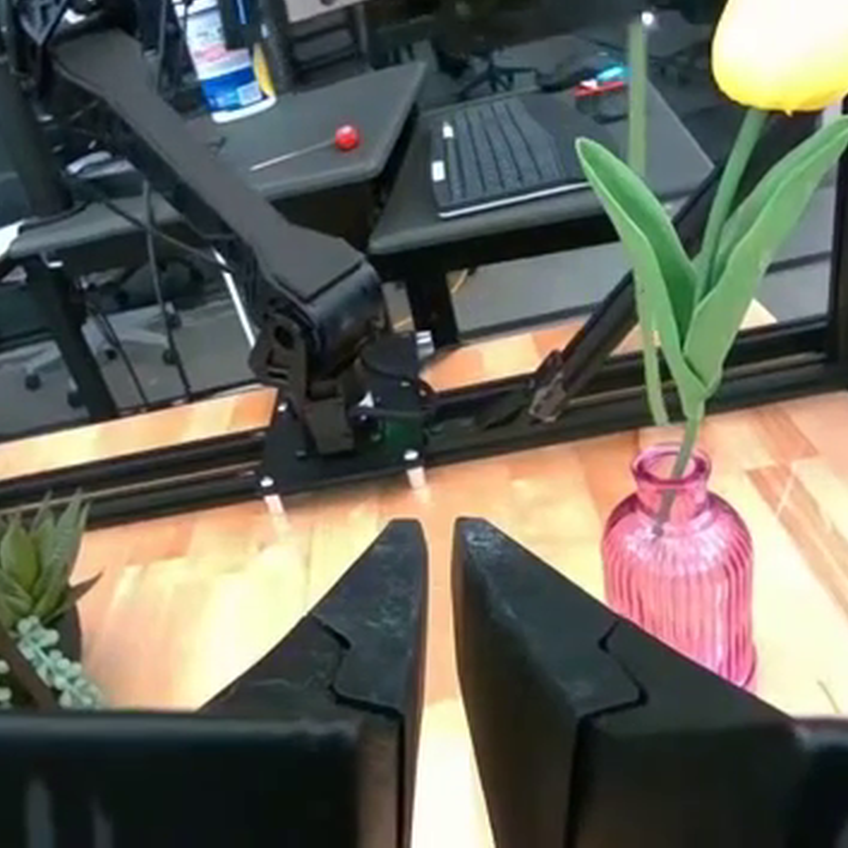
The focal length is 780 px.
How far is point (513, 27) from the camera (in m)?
0.259
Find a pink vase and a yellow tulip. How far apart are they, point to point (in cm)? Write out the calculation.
Pink vase: pixel (679, 561), depth ≈ 31.3 cm
Yellow tulip: pixel (801, 37), depth ≈ 16.9 cm
Gap in the image plane ≈ 14.6 cm
Depth gap = 31.3 − 16.9 = 14.4 cm
Distance = √(gap in the image plane² + depth gap²) = √(14.6² + 14.4²) = 20.5 cm
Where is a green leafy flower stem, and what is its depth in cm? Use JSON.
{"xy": [695, 305], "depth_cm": 23.0}
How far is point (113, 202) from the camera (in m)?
0.931
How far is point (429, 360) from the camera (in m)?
0.698
